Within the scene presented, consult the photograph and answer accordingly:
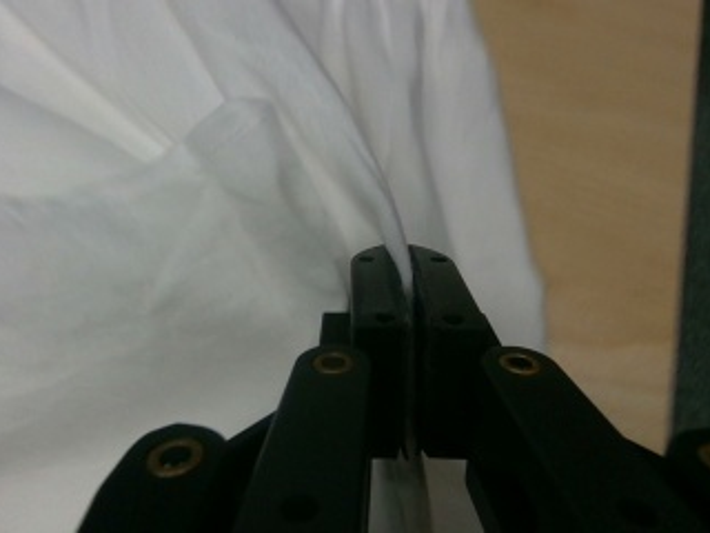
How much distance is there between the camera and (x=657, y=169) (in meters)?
0.21

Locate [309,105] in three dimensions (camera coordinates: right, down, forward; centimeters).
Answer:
(-1.7, -6.1, 18.3)

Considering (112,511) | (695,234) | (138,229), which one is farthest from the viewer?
(695,234)

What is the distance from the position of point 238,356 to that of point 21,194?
0.10 metres

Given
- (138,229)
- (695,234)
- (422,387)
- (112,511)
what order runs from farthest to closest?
(695,234)
(138,229)
(422,387)
(112,511)

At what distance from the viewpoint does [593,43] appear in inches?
9.51

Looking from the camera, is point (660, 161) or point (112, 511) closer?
point (112, 511)

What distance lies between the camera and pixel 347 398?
0.07 m

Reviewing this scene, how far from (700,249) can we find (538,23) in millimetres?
1020

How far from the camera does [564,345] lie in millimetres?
167

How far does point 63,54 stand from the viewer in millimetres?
192

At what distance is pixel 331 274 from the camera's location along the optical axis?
15.7 cm

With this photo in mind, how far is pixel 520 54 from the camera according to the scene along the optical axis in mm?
232

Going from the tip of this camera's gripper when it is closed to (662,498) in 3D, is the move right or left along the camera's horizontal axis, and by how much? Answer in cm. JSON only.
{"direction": "right", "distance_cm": 2.3}

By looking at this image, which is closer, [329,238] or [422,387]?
[422,387]

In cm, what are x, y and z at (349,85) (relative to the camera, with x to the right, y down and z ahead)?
(-0.2, -7.1, 19.0)

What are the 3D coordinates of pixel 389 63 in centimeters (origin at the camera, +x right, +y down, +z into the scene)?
(1.4, -8.2, 19.5)

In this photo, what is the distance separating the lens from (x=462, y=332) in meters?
0.08

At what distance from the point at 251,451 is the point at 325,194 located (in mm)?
117

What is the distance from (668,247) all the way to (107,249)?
20.8cm

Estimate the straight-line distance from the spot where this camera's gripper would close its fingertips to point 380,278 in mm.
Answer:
18

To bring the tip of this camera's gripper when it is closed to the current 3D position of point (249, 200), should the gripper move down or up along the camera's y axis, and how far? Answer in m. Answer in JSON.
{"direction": "up", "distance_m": 0.029}

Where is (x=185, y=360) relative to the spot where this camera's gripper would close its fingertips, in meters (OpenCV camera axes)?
(-0.057, 0.021, 0.028)

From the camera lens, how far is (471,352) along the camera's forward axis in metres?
0.08

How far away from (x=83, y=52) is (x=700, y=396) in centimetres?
104.7

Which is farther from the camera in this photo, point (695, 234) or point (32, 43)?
point (695, 234)
